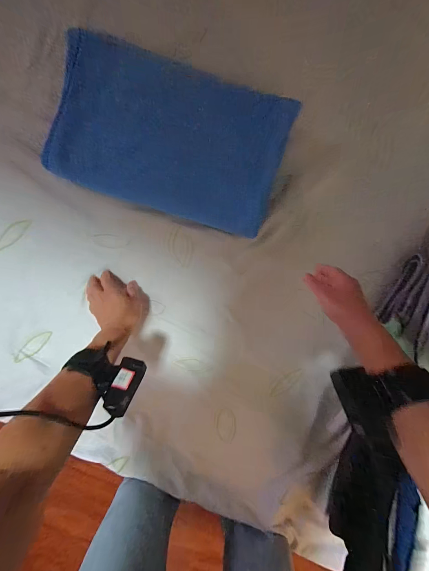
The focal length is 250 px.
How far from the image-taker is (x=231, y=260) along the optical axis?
1.544ft

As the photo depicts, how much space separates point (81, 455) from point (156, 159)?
537mm

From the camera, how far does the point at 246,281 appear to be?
0.476 metres

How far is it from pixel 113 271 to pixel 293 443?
0.460 meters

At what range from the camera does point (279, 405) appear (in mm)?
479

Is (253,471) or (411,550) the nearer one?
(411,550)

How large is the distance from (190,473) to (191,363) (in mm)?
193

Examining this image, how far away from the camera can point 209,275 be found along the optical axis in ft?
1.570

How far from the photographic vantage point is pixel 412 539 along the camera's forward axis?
0.341 metres

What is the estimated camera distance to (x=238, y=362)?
498mm

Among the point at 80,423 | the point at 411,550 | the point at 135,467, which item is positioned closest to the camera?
the point at 80,423

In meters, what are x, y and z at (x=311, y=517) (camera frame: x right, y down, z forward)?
(0.183, 0.437, 0.476)

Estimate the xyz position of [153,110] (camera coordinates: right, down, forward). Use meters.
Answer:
(-0.097, -0.279, 0.402)

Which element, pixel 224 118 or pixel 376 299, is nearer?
pixel 224 118

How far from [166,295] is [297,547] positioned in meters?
0.520

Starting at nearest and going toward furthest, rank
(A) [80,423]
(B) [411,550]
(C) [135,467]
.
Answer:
1. (A) [80,423]
2. (B) [411,550]
3. (C) [135,467]

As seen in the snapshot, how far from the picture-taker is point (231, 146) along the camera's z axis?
1.369 ft

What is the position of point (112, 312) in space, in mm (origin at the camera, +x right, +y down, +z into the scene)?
(-158, 42, 390)

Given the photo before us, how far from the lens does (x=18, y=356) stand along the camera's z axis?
0.462 meters

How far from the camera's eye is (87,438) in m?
0.461

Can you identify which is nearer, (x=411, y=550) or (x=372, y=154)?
(x=411, y=550)

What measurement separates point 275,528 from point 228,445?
0.157m

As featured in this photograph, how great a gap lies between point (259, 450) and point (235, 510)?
0.108 metres
